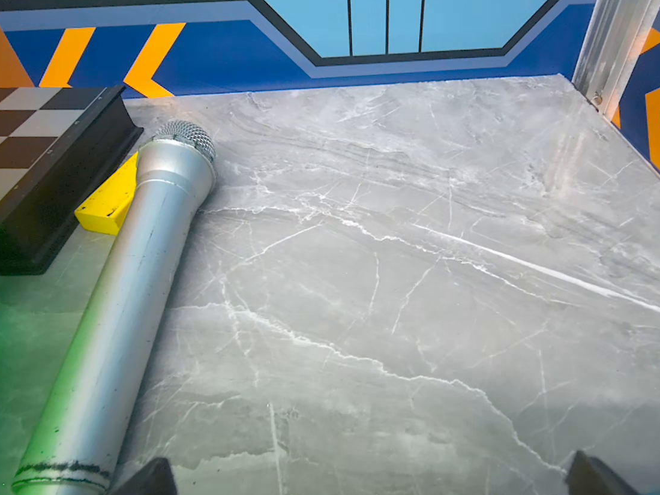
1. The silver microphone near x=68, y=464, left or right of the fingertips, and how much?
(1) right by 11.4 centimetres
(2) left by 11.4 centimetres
(2) left by 11.4 centimetres
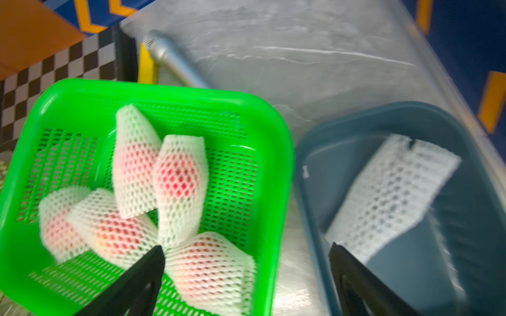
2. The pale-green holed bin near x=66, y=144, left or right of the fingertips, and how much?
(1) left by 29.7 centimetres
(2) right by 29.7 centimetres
(1) left by 29.7 centimetres
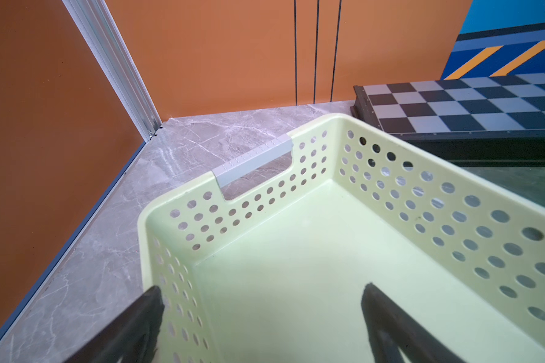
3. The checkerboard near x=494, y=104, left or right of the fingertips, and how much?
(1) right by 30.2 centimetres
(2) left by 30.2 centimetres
(1) right by 30.2 centimetres
